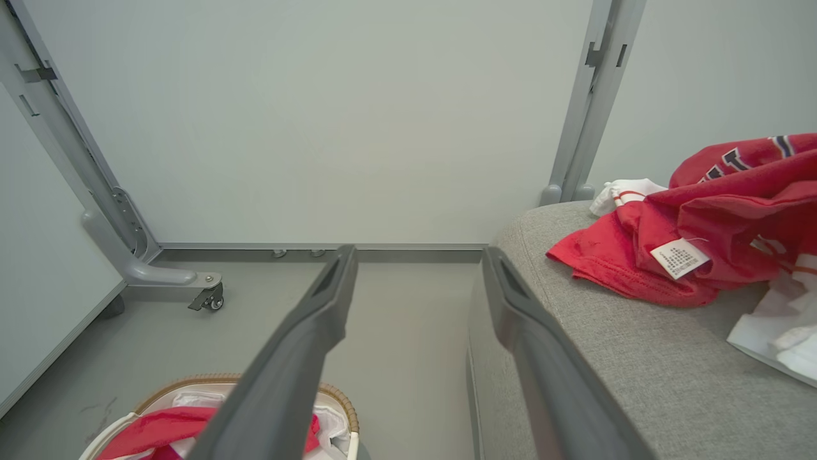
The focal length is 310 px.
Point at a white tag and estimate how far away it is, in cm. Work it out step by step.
Location: (679, 256)
Edge pixels: (671, 241), (689, 271)
Size in pixels = √((689 - 671)² + (271 - 241)²) = 35 px
True size ≈ 2.4 cm
Distance from the camera = focal length × true size / size in pixels = 310 × 2.4 / 35 = 21.3 cm
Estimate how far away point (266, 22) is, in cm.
50.2
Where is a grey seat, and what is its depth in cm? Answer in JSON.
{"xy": [713, 406], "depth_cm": 17.8}
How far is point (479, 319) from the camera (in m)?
0.408
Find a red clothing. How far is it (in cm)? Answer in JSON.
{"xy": [738, 197], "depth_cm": 18.6}
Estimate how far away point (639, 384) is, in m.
0.202
